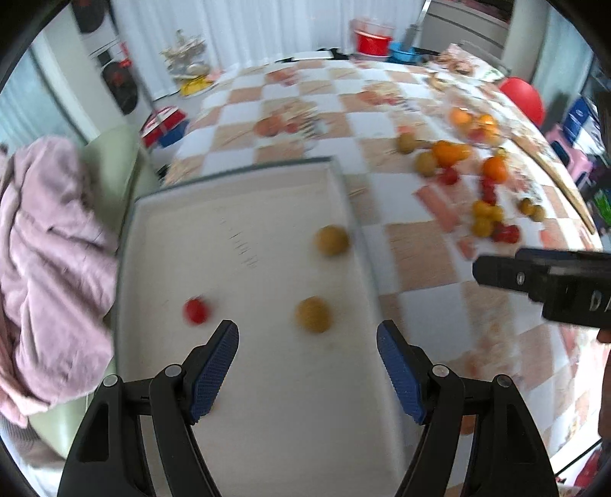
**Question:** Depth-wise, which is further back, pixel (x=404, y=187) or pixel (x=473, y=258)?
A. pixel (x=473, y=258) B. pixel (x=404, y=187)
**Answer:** B.

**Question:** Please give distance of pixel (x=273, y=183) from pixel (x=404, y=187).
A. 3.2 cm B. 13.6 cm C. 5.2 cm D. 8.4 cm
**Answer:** B.

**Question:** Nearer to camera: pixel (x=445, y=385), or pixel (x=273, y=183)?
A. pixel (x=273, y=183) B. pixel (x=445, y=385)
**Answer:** B.

